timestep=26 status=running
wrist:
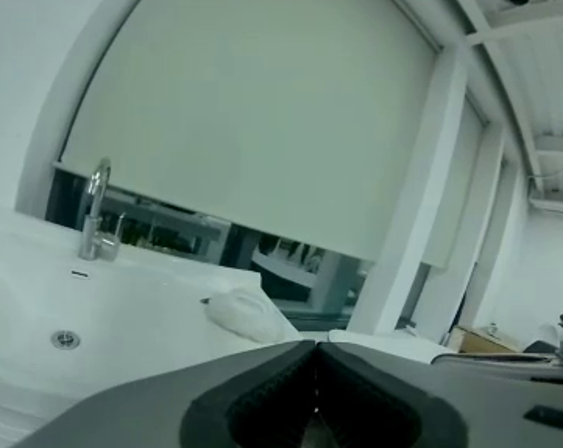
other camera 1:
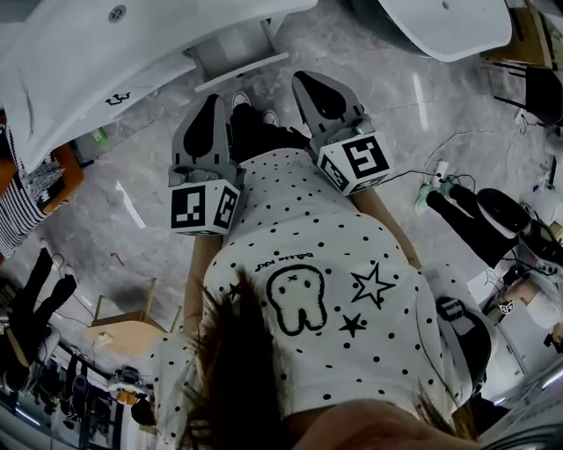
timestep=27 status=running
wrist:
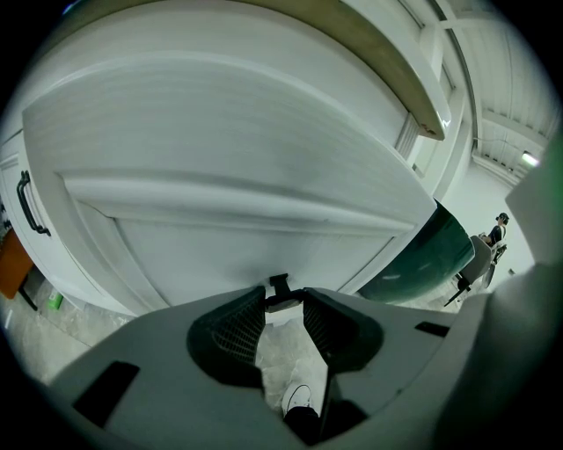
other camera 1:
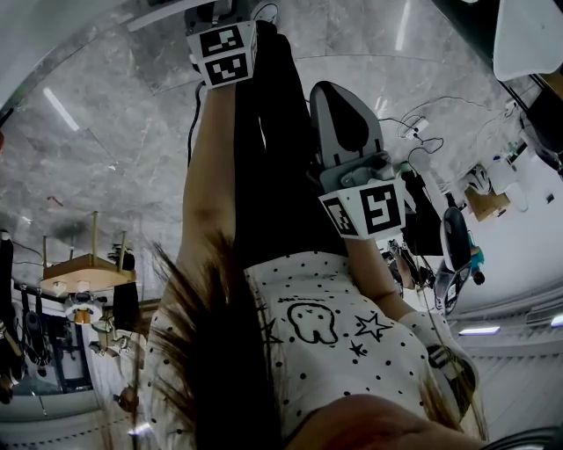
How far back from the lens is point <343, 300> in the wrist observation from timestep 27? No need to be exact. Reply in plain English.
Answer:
The camera is 7 centimetres from point <343, 300> in the wrist observation from timestep 27.
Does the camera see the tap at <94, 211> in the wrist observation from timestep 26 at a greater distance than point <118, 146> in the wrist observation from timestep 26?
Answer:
no
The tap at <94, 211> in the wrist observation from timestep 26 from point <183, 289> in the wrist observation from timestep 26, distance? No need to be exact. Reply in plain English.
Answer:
They're about 30 centimetres apart.
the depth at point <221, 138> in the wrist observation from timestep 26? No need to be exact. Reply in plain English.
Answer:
The camera is 84 centimetres from point <221, 138> in the wrist observation from timestep 26.
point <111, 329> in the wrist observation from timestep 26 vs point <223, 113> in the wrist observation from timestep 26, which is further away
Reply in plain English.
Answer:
Farther: point <223, 113> in the wrist observation from timestep 26
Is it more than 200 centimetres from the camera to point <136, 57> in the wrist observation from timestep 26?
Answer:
no
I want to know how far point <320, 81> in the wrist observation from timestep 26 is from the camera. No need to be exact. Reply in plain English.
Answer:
Roughly 94 centimetres.
